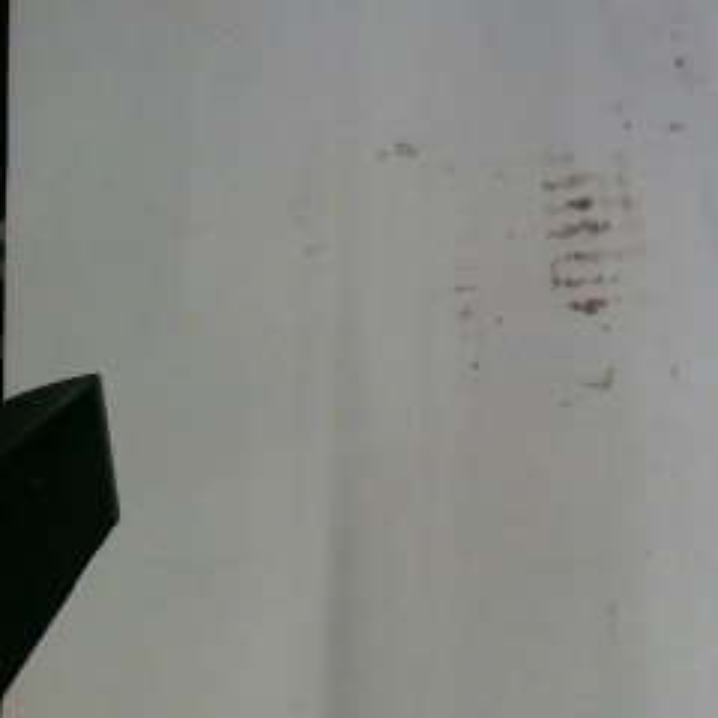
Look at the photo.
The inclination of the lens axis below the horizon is 82 degrees.
